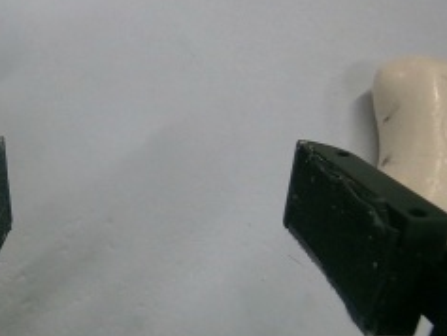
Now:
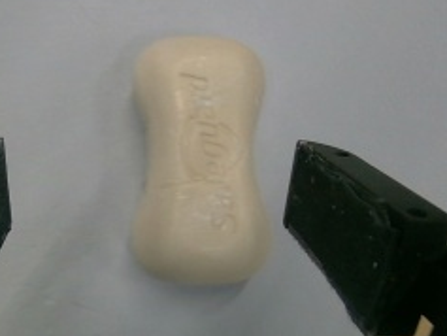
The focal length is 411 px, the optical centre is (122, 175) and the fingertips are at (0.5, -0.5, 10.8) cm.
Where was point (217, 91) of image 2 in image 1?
out of view
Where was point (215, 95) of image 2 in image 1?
out of view
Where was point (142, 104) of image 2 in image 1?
[391, 96]
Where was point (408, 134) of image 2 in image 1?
out of view
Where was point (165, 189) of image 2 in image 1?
[424, 159]
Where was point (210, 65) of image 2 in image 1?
out of view
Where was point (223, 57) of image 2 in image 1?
out of view
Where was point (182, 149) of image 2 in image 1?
[443, 130]
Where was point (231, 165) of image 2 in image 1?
out of view
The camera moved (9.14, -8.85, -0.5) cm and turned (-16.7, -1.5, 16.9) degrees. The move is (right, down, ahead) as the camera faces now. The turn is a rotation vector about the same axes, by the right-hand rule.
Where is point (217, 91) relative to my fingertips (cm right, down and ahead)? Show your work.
In image 1: out of view, so can't triangulate
Estimated depth ≈ 14.6 cm
Right of the camera = (x - centre x) · depth / focal length = (217 - 122) · 14.6 / 411 = 3.4 cm
Down from the camera = (y - centre y) · depth / focal length = (91 - 175) · 14.6 / 411 = -3.0 cm
Offset = (right, down, depth) - fingertips = (3.4, -3.0, 14.6) - (0.5, -0.5, 10.8) = (2.9, -2.5, 3.8) cm
Between the fingers? no
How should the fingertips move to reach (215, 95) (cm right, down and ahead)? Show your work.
In image 1: out of view, so can't triangulate
Estimated depth ≈ 14.6 cm
Right of the camera = (x - centre x) · depth / focal length = (215 - 122) · 14.6 / 411 = 3.3 cm
Down from the camera = (y - centre y) · depth / focal length = (95 - 175) · 14.6 / 411 = -2.8 cm
Offset = (right, down, depth) - fingertips = (3.3, -2.8, 14.6) - (0.5, -0.5, 10.8) = (2.8, -2.3, 3.8) cm
Between the fingers? no
